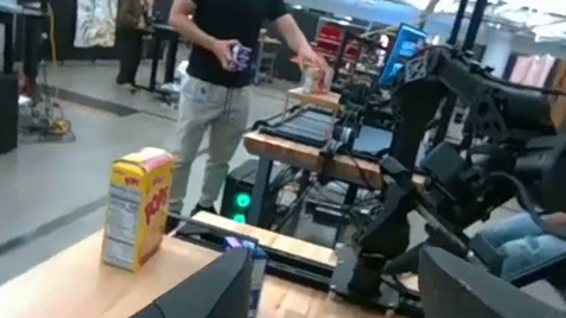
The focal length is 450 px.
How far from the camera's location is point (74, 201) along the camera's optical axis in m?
2.893

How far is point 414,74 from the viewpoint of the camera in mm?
711

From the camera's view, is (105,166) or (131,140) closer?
(105,166)

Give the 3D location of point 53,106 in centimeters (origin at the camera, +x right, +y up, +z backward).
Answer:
(-221.1, 49.8, -447.0)

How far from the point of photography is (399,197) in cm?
50.5

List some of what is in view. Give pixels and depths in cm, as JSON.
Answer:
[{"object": "yellow box", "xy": [137, 208], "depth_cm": 48.2}]

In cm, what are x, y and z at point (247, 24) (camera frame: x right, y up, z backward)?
(-16.3, 62.2, -215.7)

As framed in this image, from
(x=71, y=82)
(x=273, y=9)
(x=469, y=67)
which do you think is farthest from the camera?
(x=71, y=82)

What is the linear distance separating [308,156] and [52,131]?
300.2 cm

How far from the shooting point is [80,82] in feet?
17.913

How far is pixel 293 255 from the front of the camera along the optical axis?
2.958ft

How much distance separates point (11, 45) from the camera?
3.812 metres

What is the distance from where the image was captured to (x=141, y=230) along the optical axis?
49.8 cm

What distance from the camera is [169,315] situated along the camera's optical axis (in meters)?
0.069

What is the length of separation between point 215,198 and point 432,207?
214.4cm

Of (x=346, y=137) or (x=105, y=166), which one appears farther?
(x=105, y=166)

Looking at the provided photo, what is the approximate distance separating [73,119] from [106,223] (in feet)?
14.421

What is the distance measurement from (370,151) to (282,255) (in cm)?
121.8
